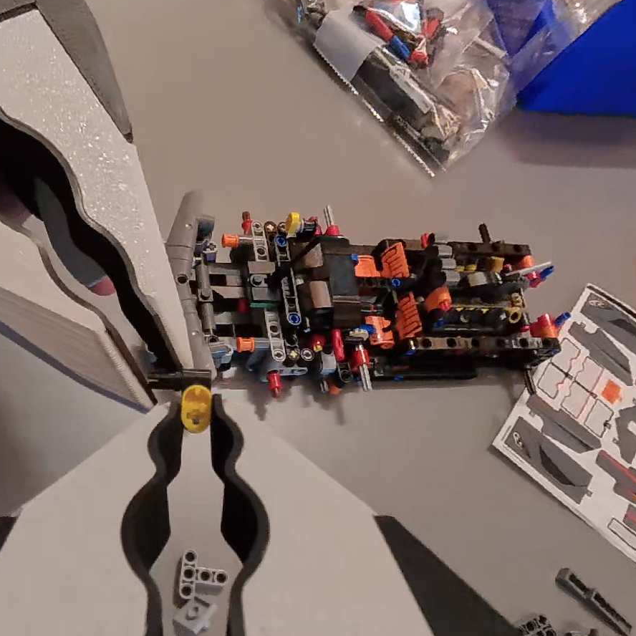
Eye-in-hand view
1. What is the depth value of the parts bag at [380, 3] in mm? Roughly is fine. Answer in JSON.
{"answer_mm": 478}
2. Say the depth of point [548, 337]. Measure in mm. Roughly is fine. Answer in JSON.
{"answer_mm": 383}
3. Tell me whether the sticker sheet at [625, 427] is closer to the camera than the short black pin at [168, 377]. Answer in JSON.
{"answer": false}
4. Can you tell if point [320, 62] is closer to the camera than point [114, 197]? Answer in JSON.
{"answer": false}
